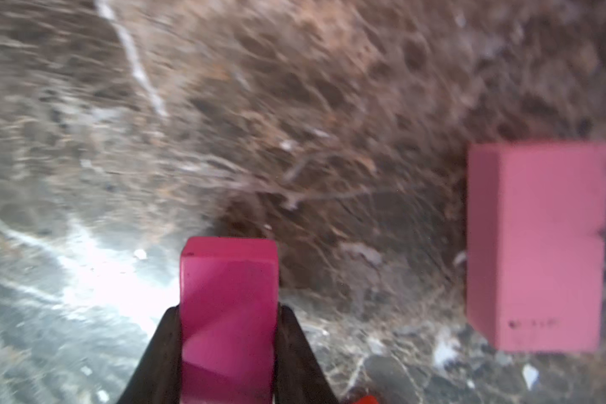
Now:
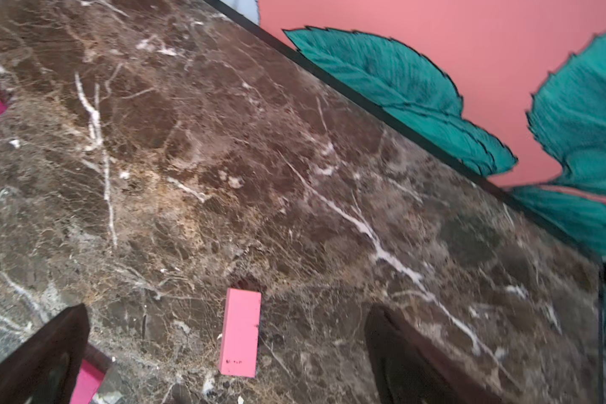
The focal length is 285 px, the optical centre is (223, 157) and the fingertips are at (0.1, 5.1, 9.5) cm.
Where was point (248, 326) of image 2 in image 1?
[574, 239]
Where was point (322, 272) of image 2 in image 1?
out of view
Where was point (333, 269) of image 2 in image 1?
out of view
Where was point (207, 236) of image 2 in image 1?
[387, 31]
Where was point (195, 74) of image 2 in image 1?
out of view
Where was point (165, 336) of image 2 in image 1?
[327, 276]
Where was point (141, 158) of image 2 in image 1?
out of view
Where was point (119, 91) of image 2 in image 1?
out of view
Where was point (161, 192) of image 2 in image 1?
out of view
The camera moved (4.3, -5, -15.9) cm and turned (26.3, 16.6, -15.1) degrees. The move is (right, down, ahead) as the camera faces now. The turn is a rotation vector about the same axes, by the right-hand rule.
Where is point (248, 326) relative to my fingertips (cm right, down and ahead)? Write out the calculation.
Match in image 1: (574, 239)
Lens distortion: small
Corrected for the turn = (574, 239) rotated by (-26.3, -16.6, 15.1) degrees = (442, 454)
Parallax in x = 442 - 248 = 194 px
Pixels from centre = 442 - 223 = 219 px
Depth = (focal length · move right - pixels from centre · move ahead) / parallax = (285 · 4.3 - 219 · (-15.9)) / 194 = (1225.5 - (-3482.1)) / 194 = 4707.6 / 194 = 24.3 cm
Right of the camera ≈ 2.1 cm
Down from the camera ≈ 13.4 cm
From the fingertips = (right, down, depth) - fingertips = (2.1, 13.4, 24.3) - (0.1, 5.1, 9.5) = (2.0, 8.3, 14.8) cm
Between the fingers? no
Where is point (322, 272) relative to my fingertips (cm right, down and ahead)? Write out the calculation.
Match in image 1: out of view, so can't triangulate
Depth ≈ 28.6 cm
Right of the camera ≈ 9.9 cm
Down from the camera ≈ 10.7 cm
From the fingertips = (right, down, depth) - fingertips = (9.9, 10.7, 28.6) - (0.1, 5.1, 9.5) = (9.8, 5.6, 19.1) cm
Between the fingers? no
